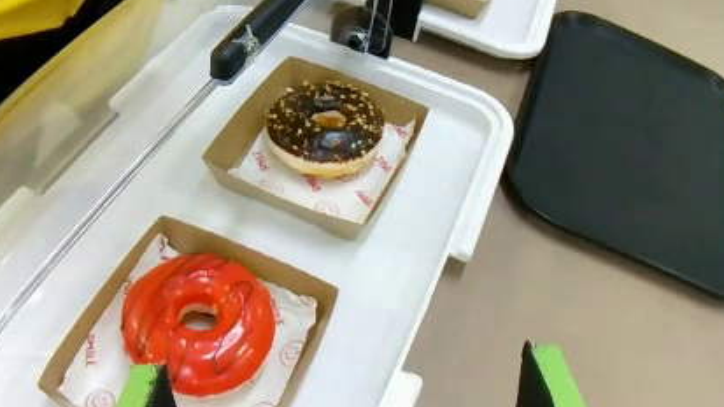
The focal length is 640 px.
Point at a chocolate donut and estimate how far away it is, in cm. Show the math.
Pixel: (323, 125)
Opposite edges: (267, 128), (383, 128)
Size in the image = 383 − 267 = 116 px
Real size ≈ 9.0 cm
Depth = focal length × real size / size in the image = 640 × 9.0 / 116 = 49.7 cm
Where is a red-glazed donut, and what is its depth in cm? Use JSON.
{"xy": [211, 362], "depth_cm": 34.5}
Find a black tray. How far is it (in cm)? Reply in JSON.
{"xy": [631, 158], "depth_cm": 54.0}
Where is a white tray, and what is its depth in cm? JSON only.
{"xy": [514, 23], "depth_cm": 65.6}
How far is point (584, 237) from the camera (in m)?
0.469
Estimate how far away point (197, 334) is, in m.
0.353
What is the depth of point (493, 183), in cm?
47.0
